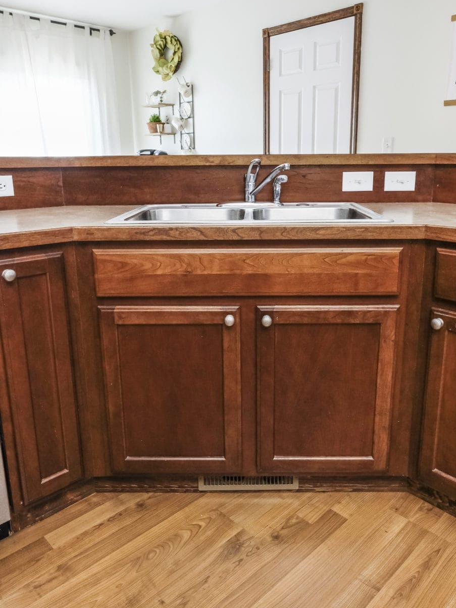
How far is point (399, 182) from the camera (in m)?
1.695
